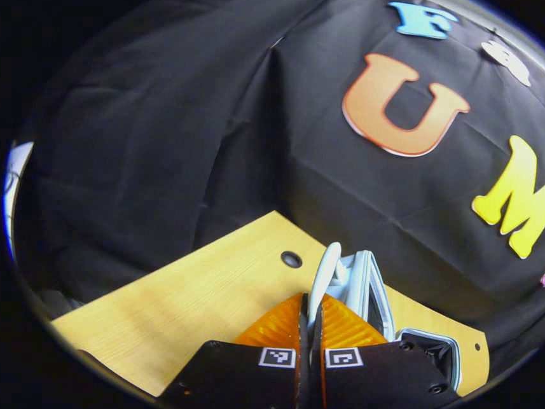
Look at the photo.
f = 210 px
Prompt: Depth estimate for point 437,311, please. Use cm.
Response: 39.6

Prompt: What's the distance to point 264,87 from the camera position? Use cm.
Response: 45.8

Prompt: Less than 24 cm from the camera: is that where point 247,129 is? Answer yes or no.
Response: No.

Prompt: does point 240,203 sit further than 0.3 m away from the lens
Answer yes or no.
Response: Yes.

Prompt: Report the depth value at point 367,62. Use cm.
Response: 35.9

